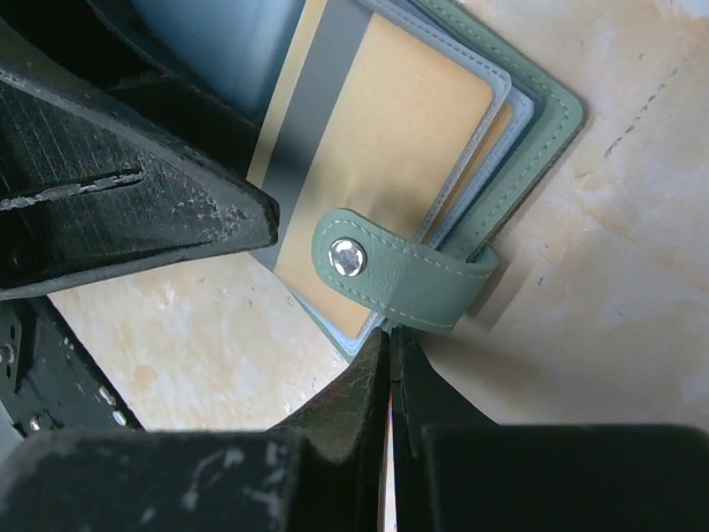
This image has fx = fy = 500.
Compute the depth of point [72, 82] in camera coordinates. Use m.

0.125m

Give me the depth of point [575, 355]. Use m.

0.118m

Nearer to camera: point [43, 424], or point [617, 269]?

point [617, 269]

What is the depth value of point [299, 388], in m?

0.188m

Which is closer to where the photo was taken from, point [410, 406] or point [302, 253]?

point [410, 406]

